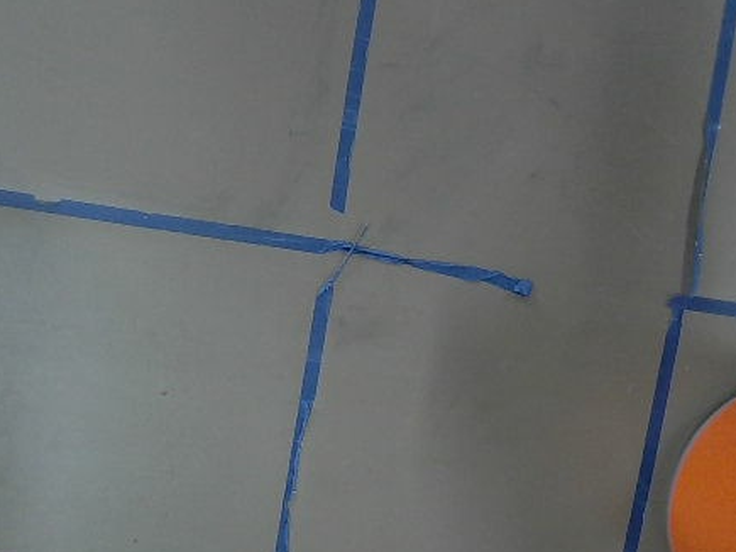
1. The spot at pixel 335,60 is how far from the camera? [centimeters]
51.1 centimeters
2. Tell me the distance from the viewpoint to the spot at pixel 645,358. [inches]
21.4 inches
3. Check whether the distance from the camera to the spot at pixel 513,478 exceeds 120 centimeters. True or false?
false
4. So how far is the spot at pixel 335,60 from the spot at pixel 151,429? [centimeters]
26.6 centimeters
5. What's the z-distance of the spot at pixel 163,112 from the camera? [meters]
0.498 meters
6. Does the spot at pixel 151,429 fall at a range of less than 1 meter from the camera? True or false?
true
